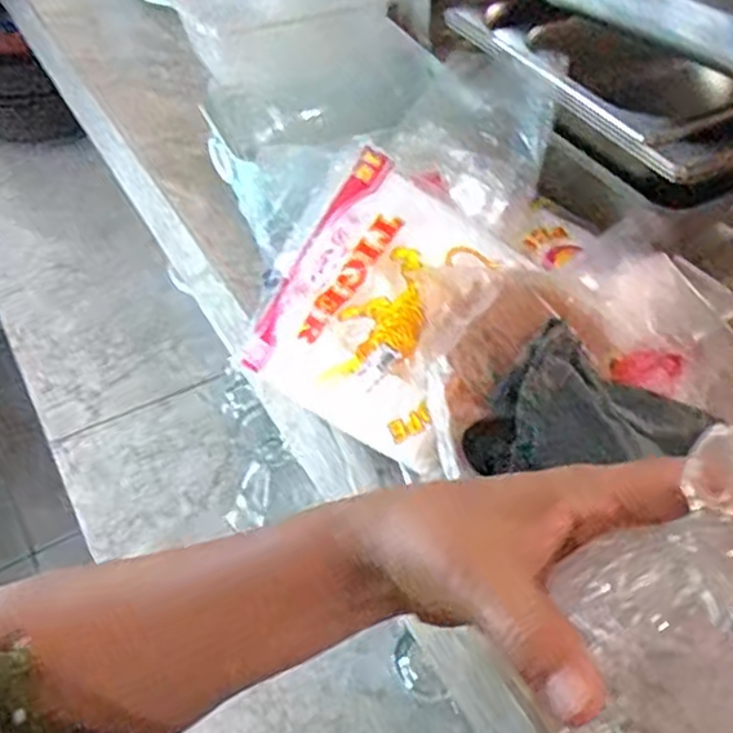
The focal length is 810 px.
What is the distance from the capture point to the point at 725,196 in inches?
20.12

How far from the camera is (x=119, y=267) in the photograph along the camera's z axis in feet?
3.422

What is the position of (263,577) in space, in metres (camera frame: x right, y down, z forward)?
(-0.041, 0.085, 0.334)

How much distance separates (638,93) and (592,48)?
5.8cm

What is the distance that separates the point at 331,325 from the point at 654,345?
187 millimetres

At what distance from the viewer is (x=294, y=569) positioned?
32.2cm

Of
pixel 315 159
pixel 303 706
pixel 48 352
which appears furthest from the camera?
pixel 48 352

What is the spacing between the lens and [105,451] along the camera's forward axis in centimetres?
85.4

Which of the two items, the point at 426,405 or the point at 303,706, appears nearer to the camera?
the point at 426,405

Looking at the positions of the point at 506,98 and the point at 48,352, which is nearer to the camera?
the point at 506,98

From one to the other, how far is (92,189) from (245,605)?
917 mm

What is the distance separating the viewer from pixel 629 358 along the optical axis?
454 millimetres

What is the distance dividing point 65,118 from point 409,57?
0.740m

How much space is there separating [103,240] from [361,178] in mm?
671

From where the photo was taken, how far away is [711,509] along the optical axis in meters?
0.251

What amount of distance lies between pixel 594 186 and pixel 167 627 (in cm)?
39.3

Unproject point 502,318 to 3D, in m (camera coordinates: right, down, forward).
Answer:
(0.073, -0.026, 0.430)

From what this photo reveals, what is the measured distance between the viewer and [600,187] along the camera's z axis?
55.2 centimetres

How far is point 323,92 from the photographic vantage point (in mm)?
658

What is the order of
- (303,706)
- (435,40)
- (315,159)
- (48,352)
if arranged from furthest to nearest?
(48,352) > (435,40) > (303,706) > (315,159)

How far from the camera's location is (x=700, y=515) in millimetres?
252

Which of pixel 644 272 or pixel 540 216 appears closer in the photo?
pixel 644 272

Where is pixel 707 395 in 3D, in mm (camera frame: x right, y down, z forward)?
(194, 16, 452)
